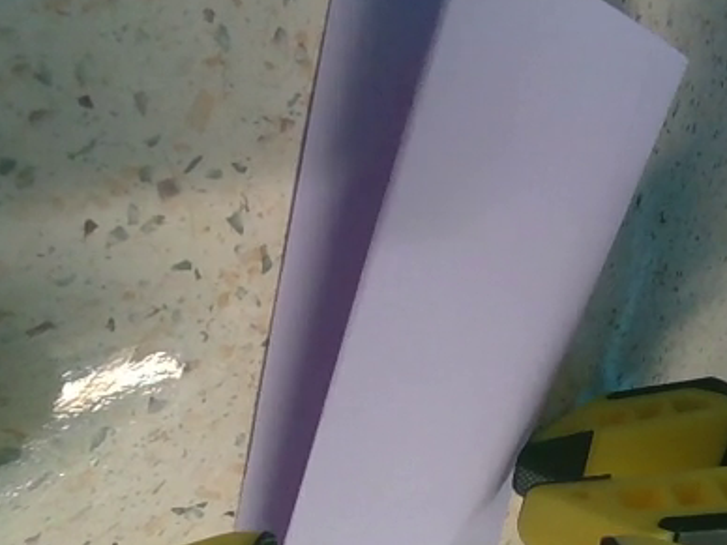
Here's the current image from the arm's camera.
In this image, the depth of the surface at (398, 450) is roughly 15.6 cm.
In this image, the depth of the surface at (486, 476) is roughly 18.7 cm.
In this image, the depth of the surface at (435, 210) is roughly 13.4 cm.
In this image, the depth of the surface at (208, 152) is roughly 10.5 cm.
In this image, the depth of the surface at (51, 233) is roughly 9.3 cm.
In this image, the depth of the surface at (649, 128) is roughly 16.9 cm.
